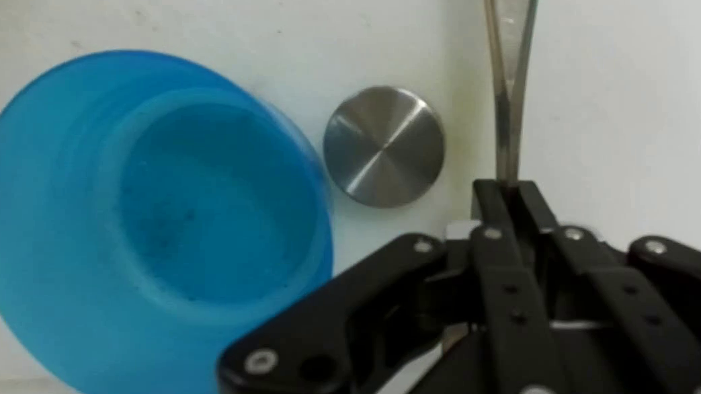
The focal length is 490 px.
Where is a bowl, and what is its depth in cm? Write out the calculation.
Pixel: (66, 201)
Endpoints: (26, 348), (253, 98)
Span in the image = sqrt((253 - 26)**2 + (348 - 98)**2) = 338 px
Actual span ~ 11.6 cm
Depth = focal length * actual span / span in the image = 490 * 11.6 / 338 = 16.8 cm
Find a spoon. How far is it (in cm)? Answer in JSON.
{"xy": [512, 39], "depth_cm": 15.7}
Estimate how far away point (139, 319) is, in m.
0.195
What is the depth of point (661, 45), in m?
0.178
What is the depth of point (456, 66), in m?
0.185
